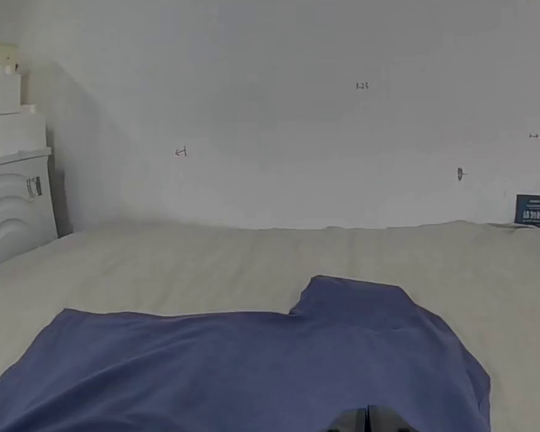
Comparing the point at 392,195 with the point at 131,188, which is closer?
the point at 392,195

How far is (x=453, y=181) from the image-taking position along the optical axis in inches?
40.76

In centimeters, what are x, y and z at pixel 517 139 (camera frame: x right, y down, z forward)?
(80.5, -28.9, 95.0)

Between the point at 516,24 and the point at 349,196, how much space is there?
85.4cm

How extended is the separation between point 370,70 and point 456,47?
30.0cm

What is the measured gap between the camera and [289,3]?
1.056m

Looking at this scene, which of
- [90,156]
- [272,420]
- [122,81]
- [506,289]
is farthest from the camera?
[90,156]

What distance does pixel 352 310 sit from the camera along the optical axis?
0.477 meters

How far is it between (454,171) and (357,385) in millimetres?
923

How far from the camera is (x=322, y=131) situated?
3.653ft

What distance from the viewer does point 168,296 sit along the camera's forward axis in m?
0.629

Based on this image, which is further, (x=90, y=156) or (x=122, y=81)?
(x=90, y=156)

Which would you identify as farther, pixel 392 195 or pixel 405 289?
pixel 392 195

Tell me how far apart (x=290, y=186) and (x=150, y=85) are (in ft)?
2.154

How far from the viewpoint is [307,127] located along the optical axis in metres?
1.122

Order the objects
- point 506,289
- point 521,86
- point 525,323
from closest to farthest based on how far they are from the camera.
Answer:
point 525,323
point 506,289
point 521,86

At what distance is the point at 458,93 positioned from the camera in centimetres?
97.8

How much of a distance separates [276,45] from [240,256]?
0.709 metres

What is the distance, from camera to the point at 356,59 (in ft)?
3.420

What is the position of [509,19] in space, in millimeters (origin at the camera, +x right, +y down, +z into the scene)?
(743, -712, 877)

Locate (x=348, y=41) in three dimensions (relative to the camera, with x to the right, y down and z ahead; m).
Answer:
(0.218, -0.573, 1.037)

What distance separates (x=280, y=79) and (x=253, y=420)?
1.033 m

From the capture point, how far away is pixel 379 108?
41.54 inches
